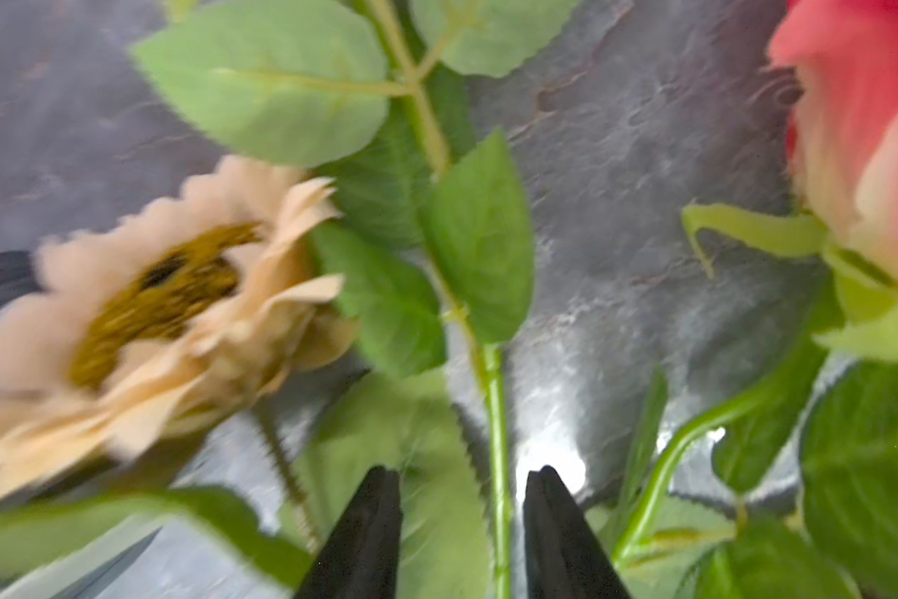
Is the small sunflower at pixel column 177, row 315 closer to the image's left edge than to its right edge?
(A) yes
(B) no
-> A
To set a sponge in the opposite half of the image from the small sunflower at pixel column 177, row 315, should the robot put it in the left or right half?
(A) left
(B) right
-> B
